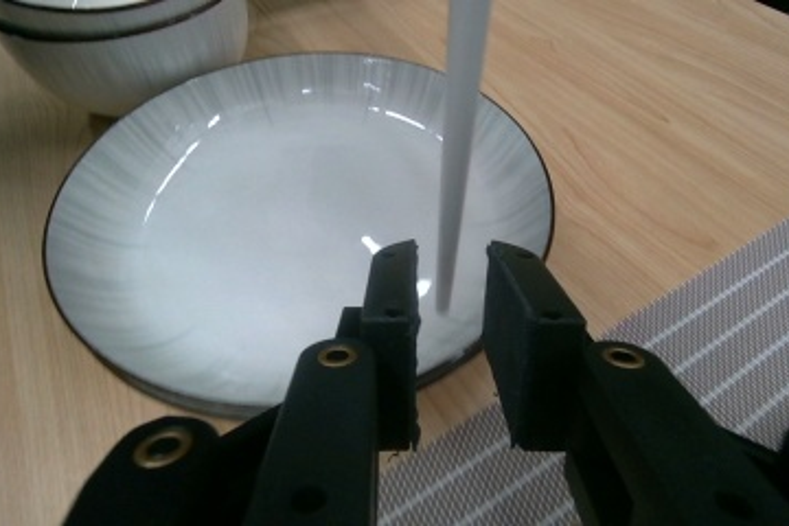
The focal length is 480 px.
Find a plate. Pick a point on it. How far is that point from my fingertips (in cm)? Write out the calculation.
Where the fingertips would meet: at (442, 290), depth: about 11.2 cm
Plate: at (213, 220), depth: about 20.0 cm
Ahead = object depth - fingertip depth = 20.0 - 11.2 = 8.8 cm
Right of the fingertips: about -8.9 cm
Down from the fingertips: about -2.4 cm
Total distance = sqrt(ahead^2 + right^2 + down^2) = sqrt(8.8^2 + (-8.9)^2 + (-2.4)^2) = 12.7 cm
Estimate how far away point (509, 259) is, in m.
0.093
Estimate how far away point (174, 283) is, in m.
0.179
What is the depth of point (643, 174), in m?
0.241
